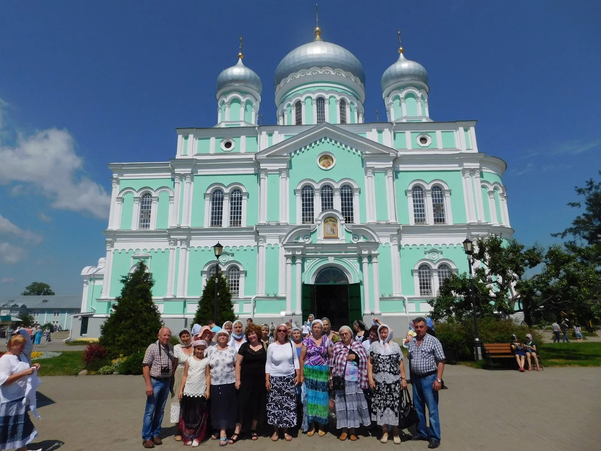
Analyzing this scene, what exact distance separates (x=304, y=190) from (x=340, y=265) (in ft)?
17.5

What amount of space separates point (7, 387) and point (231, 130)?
2258cm

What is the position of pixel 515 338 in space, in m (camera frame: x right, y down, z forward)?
(6.86, 3.59, 12.21)

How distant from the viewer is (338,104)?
29.1 metres

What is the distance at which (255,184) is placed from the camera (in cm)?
2478

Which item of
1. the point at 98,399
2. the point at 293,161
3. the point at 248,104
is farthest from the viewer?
the point at 248,104

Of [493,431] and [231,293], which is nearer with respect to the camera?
[493,431]

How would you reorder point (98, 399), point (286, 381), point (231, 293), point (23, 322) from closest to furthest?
point (286, 381)
point (98, 399)
point (231, 293)
point (23, 322)

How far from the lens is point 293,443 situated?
19.3 feet

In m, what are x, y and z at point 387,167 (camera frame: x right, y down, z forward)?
(5.38, -3.57, 23.73)

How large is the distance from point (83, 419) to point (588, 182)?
50.2m

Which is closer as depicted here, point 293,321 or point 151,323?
point 151,323

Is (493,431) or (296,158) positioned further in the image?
(296,158)

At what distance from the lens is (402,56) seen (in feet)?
102

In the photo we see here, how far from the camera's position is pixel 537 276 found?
1563 centimetres

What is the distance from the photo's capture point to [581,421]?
21.7 ft

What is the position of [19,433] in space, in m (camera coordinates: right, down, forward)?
(-3.86, 2.86, 5.27)

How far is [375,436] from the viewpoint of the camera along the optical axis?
6.20m

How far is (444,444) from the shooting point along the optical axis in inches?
225

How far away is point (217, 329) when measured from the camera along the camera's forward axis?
876 centimetres

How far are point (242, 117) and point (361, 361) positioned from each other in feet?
86.8

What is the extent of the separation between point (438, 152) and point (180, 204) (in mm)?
17019

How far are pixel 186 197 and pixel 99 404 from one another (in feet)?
56.7
